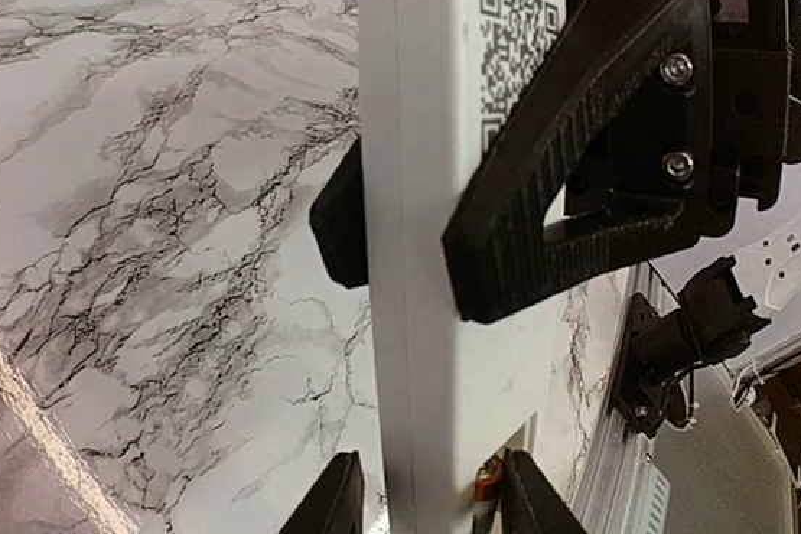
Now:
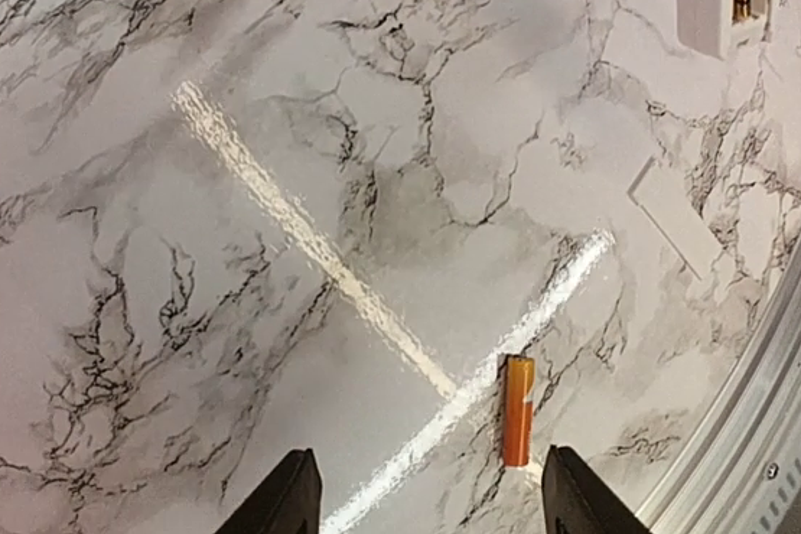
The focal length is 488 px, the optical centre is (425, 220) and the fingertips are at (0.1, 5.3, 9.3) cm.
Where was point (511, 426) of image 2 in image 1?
out of view
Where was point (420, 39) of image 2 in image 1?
[160, 468]
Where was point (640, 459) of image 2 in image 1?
out of view
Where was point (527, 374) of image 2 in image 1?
out of view
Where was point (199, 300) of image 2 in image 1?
out of view
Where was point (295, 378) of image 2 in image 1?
out of view
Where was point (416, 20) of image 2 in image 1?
[156, 448]
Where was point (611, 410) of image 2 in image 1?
out of view
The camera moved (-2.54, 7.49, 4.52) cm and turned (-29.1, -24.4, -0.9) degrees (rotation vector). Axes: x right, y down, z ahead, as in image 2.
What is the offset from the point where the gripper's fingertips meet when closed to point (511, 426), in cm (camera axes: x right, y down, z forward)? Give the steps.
In image 1: out of view, so can't triangulate
Depth by eye ≈ 17.2 cm
Right of the camera ≈ 3.3 cm
Down from the camera ≈ 7.8 cm
Offset = (right, down, depth) - fingertips = (3.3, 7.8, 17.2) - (0.1, 5.3, 9.3) = (3.2, 2.5, 7.9) cm
Would the fingertips close on that exact spot? no
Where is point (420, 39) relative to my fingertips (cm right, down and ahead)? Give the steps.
In image 1: (160, 468)
Lens distortion: too large to triangulate
Depth by eye ≈ 19.2 cm
Right of the camera ≈ -0.2 cm
Down from the camera ≈ -7.5 cm
Offset = (right, down, depth) - fingertips = (-0.2, -7.5, 19.2) - (0.1, 5.3, 9.3) = (-0.3, -12.8, 9.9) cm
Would the fingertips close on that exact spot? no
